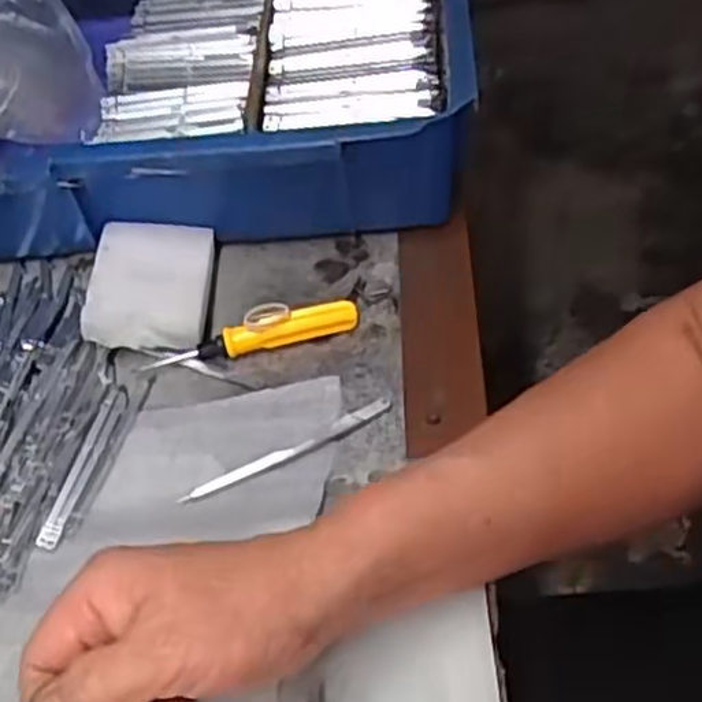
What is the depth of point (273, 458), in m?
0.419
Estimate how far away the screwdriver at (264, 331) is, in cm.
46.3
